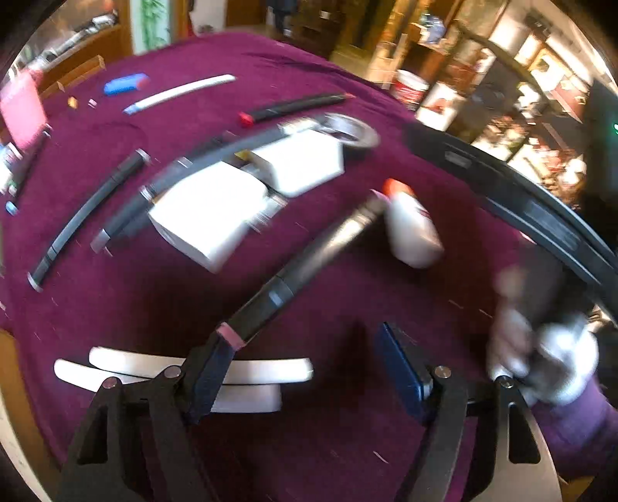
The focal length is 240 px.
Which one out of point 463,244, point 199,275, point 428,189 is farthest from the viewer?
point 428,189

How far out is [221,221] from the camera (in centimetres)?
11.3

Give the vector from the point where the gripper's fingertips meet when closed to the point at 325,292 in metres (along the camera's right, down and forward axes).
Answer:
(0.010, -0.016, 0.004)

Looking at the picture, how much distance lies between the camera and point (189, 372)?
0.225ft

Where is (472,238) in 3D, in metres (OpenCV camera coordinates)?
(0.152, -0.019, 0.181)

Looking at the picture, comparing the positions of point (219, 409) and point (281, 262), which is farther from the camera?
point (281, 262)

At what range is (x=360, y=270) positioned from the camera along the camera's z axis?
0.473ft

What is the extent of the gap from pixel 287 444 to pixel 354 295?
0.09 m

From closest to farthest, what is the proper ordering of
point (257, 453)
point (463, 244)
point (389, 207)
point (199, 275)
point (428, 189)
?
point (257, 453), point (199, 275), point (389, 207), point (463, 244), point (428, 189)

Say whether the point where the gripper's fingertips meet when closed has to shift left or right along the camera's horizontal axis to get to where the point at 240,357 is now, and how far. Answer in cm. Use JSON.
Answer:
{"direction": "left", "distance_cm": 3.4}

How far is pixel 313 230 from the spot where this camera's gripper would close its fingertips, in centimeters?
5.7

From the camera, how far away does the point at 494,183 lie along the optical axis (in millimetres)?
80

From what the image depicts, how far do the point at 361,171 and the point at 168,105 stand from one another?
0.22m

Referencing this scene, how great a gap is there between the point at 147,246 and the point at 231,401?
0.10 meters

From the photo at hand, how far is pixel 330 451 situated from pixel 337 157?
0.598ft

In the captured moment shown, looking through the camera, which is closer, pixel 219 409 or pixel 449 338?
pixel 219 409

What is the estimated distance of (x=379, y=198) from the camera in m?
0.15

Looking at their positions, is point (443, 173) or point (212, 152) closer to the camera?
point (212, 152)

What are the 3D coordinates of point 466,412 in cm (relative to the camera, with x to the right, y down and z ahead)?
(4.7, 4.5, 4.8)

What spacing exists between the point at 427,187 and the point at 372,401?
184 millimetres

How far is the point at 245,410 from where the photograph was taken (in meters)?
0.10

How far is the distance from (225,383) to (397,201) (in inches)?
6.02

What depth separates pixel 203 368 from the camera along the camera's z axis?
72 mm

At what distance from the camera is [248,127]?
18.5cm

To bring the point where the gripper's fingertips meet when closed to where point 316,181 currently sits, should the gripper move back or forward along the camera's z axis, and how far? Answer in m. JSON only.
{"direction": "forward", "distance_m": 0.024}

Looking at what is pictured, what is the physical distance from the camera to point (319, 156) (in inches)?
5.61

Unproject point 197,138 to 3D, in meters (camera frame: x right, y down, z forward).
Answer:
(-0.095, -0.105, 0.170)
